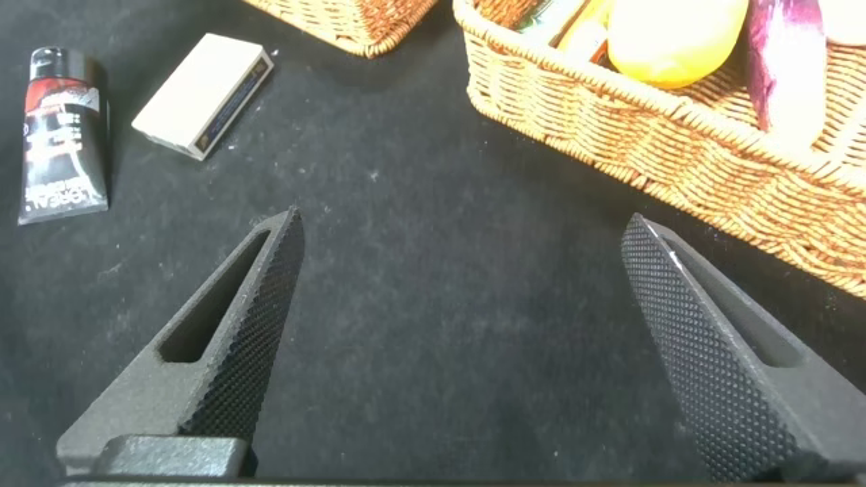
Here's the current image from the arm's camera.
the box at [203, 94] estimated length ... 97mm.
